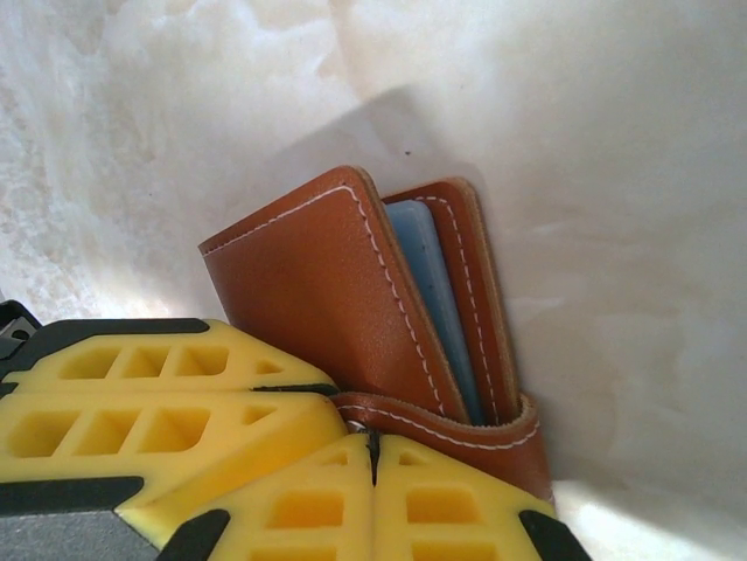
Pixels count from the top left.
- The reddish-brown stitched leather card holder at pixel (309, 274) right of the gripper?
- No.
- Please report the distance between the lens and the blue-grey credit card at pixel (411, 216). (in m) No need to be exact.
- About 0.08 meters.
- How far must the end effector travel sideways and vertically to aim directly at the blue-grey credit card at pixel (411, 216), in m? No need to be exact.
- Right 0.01 meters, then up 0.05 meters.
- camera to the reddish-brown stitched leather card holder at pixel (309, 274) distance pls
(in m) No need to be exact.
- About 0.09 meters.
